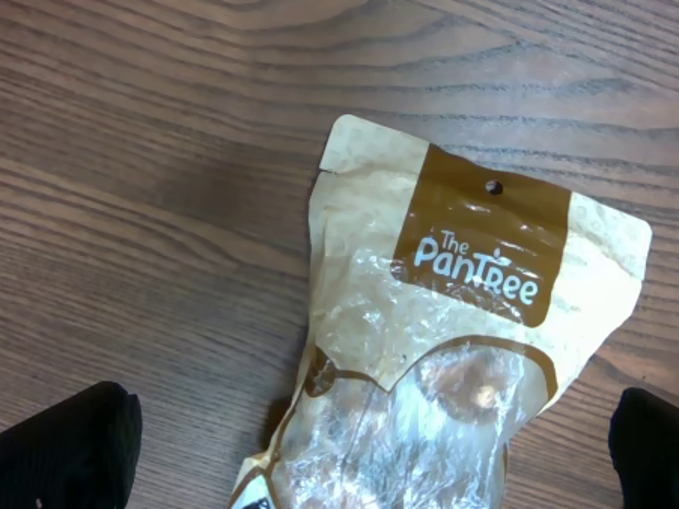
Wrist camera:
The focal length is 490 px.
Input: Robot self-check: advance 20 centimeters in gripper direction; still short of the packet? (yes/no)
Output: No
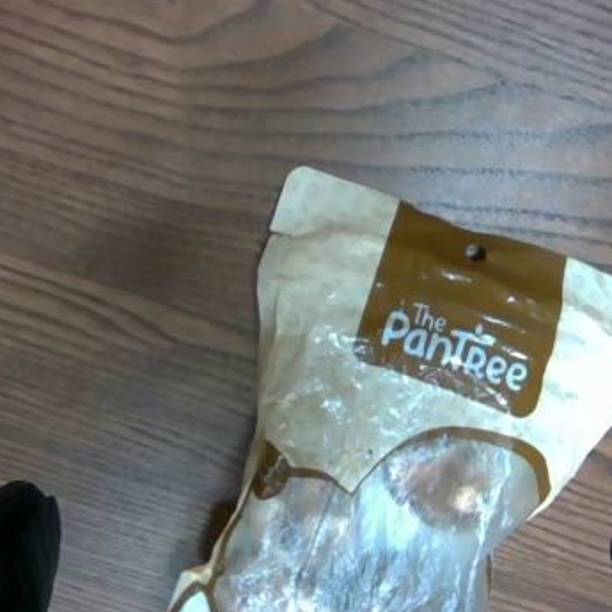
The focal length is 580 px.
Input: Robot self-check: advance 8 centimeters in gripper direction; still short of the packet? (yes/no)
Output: Yes
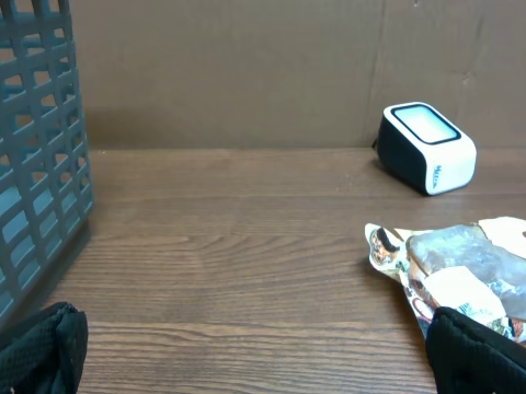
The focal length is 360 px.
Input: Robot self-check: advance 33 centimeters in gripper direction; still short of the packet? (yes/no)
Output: No
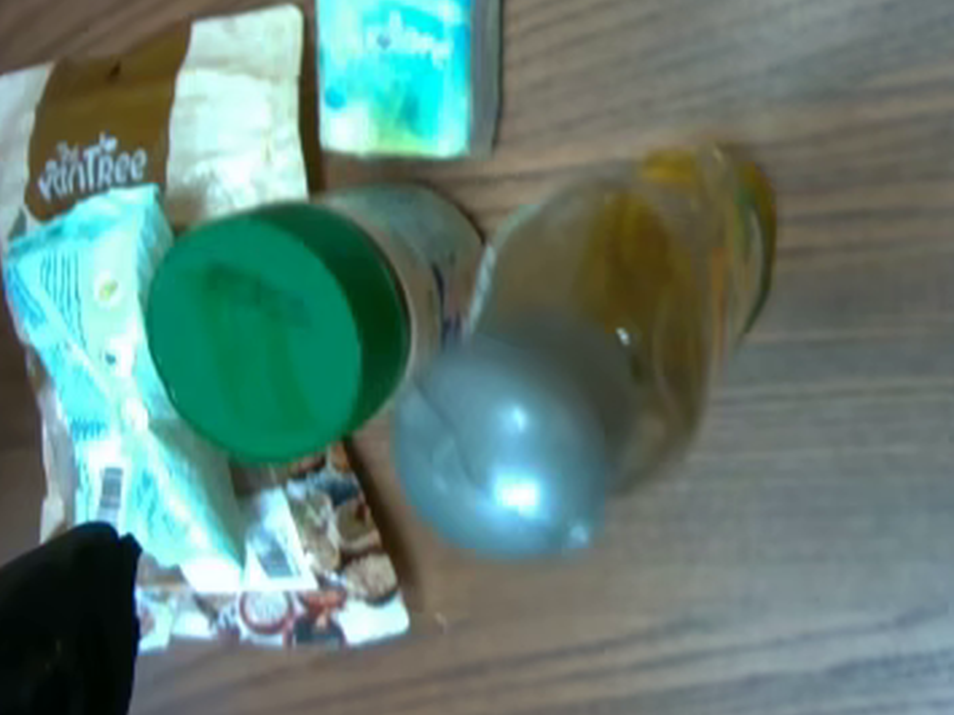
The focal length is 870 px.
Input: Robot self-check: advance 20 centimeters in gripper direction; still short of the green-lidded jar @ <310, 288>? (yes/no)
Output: No
